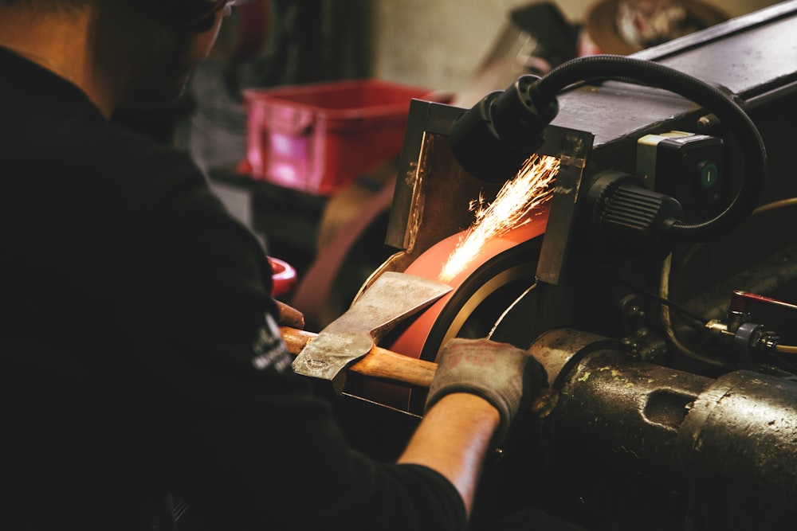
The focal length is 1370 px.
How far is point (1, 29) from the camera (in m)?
1.189
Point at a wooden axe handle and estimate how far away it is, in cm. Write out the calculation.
Location: (404, 369)
Opposite edges: (282, 336), (555, 405)
Span in pixels = √((555 − 282)² + (405 − 336)²) = 282 px
Actual span ≈ 30.3 cm
Depth = focal length × actual span ÷ span in pixels = 1370 × 30.3 ÷ 282 = 147.2 cm
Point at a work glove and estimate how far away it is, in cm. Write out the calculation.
Location: (488, 376)
Opposite edges: (438, 365), (547, 384)
Span in pixels = √((547 − 438)² + (384 − 365)²) = 111 px
Actual span ≈ 11.2 cm
Depth = focal length × actual span ÷ span in pixels = 1370 × 11.2 ÷ 111 = 138.2 cm
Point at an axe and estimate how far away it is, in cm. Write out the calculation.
Location: (366, 336)
Opposite edges: (280, 329), (557, 393)
Span in pixels = √((557 − 280)² + (393 − 329)²) = 284 px
Actual span ≈ 31.7 cm
Depth = focal length × actual span ÷ span in pixels = 1370 × 31.7 ÷ 284 = 152.9 cm
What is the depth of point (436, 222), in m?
1.723
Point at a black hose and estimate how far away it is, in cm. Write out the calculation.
Location: (693, 95)
Opposite edges: (585, 56), (760, 193)
Span in pixels = √((760 − 585)² + (193 − 56)²) = 222 px
Actual span ≈ 24.2 cm
Depth = focal length × actual span ÷ span in pixels = 1370 × 24.2 ÷ 222 = 149.3 cm
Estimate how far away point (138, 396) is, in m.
1.142
